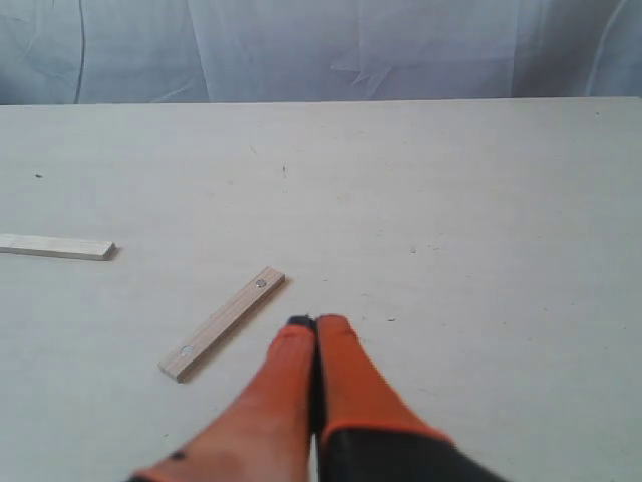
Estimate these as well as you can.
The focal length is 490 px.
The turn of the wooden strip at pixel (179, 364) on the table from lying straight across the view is 56 deg.
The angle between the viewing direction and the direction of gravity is 53 deg.
